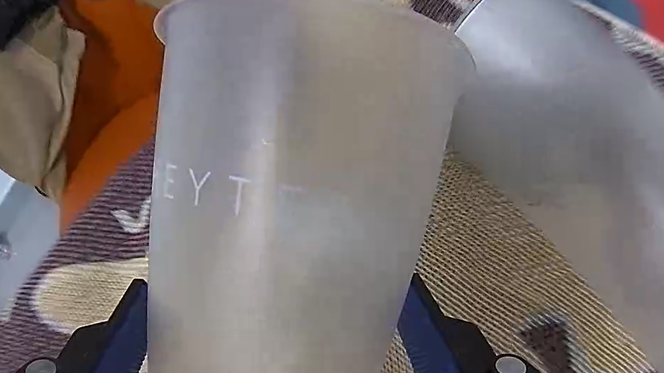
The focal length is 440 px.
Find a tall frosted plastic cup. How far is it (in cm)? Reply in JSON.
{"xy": [306, 108], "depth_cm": 8.6}
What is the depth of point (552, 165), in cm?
11.5
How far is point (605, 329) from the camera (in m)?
0.131
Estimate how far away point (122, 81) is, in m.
0.673
